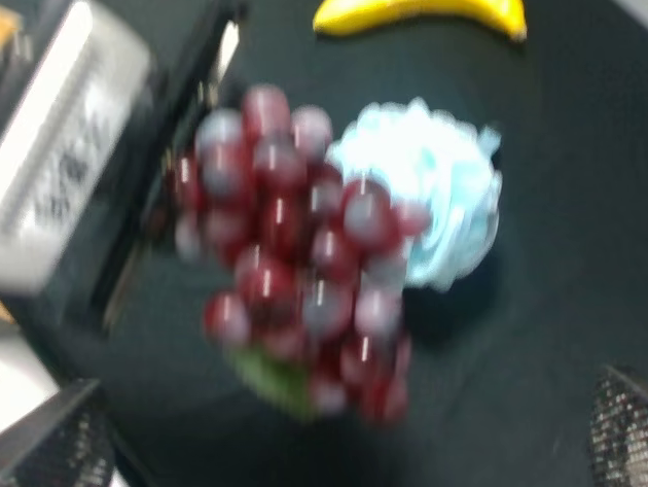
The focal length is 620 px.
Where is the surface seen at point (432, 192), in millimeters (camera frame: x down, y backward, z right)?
(-35, -425, 74)

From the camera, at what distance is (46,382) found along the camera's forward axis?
1.601 ft

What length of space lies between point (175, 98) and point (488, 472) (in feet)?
1.163

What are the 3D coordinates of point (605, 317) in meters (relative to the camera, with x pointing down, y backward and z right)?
(0.059, -0.501, 0.223)

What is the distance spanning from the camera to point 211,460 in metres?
0.467

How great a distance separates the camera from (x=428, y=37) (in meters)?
0.598

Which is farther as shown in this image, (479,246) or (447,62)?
(447,62)

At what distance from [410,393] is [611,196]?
24.3cm

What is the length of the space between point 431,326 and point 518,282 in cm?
8.2

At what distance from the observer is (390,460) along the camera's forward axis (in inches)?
18.34

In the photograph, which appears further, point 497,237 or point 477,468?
point 497,237

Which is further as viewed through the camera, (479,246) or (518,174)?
(518,174)

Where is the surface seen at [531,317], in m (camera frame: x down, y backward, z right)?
(0.059, -0.502, 0.165)

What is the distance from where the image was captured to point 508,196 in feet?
1.769

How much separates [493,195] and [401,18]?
10.06 inches

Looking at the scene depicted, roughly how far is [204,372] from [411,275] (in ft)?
0.593

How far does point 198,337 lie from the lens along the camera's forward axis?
49.9 centimetres

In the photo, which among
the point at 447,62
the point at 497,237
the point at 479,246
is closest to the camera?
the point at 479,246

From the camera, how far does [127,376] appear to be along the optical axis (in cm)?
48.8

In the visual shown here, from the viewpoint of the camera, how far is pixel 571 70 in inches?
22.95

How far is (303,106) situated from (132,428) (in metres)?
0.308

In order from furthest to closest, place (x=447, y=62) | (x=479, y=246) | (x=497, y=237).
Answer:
1. (x=447, y=62)
2. (x=497, y=237)
3. (x=479, y=246)

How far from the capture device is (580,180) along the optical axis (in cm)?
54.3
